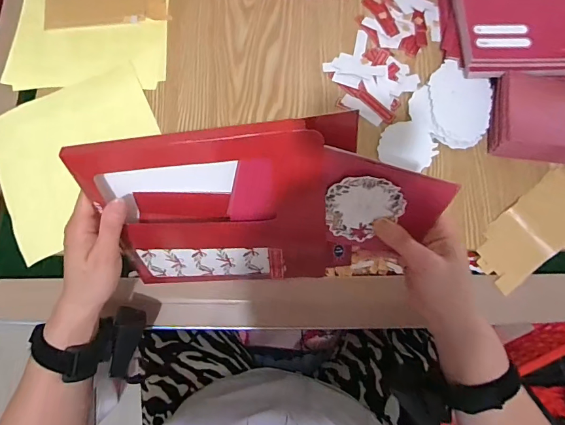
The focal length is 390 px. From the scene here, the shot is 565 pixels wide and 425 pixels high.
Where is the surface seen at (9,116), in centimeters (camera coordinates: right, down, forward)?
(-34.8, -12.2, 48.4)

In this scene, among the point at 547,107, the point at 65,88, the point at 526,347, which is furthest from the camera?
the point at 526,347

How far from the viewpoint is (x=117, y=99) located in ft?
1.64

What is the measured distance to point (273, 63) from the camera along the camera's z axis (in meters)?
0.52

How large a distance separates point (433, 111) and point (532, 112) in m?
0.10

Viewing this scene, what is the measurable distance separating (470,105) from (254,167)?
12.99 inches

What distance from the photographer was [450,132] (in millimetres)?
485

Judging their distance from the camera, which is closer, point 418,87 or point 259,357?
point 418,87

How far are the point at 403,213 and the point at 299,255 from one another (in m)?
0.10

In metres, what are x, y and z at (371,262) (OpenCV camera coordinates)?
(0.104, 0.058, 0.460)

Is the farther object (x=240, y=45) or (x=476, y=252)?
(x=240, y=45)

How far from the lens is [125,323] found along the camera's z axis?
38.7 centimetres

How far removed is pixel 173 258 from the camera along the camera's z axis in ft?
1.26

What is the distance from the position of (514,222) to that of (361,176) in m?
0.26

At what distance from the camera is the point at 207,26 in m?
0.53

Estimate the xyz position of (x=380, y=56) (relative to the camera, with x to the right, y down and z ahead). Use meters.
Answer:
(0.129, -0.206, 0.515)

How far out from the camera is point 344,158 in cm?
30.4

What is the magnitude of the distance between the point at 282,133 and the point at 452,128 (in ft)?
0.94

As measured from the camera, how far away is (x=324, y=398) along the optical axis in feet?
1.73

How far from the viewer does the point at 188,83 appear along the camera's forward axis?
511 millimetres

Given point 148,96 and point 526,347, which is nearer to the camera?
point 148,96

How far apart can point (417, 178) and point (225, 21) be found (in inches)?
14.91

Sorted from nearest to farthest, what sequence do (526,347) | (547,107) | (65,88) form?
(547,107) → (65,88) → (526,347)
